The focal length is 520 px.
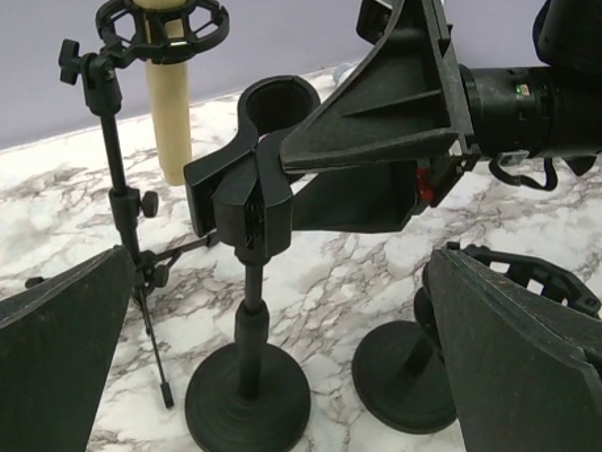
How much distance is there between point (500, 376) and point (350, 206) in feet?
0.774

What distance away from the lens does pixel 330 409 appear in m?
0.469

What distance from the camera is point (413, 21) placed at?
25.4 centimetres

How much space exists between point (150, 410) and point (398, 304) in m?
0.267

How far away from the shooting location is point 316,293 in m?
0.552

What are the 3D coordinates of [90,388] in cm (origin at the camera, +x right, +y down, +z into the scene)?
(-5.0, 3.9, 12.4)

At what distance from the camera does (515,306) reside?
3.84 inches

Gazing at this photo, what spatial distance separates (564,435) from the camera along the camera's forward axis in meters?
0.074

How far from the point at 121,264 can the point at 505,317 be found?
4.13 inches

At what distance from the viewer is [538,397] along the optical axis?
0.082 metres

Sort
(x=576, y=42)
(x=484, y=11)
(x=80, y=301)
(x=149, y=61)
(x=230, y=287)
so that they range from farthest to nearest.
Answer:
(x=484, y=11), (x=230, y=287), (x=149, y=61), (x=576, y=42), (x=80, y=301)

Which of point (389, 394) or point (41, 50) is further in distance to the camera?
point (41, 50)

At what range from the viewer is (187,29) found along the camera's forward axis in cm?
38.2

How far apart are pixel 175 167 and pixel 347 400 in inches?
10.48

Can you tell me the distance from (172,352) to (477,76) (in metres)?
0.363

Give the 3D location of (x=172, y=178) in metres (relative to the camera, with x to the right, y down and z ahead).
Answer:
(-0.121, -0.046, 0.487)

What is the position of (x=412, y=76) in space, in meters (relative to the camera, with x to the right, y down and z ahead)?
(0.055, -0.074, 0.252)

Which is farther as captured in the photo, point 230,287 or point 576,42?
point 230,287

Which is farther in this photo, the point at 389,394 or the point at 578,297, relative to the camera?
the point at 389,394

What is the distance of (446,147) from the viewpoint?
23.3 cm

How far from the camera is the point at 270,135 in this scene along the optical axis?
0.262m

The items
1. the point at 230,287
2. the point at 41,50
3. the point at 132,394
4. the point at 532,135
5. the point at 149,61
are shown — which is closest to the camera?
the point at 532,135

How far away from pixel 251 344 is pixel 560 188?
54.4cm
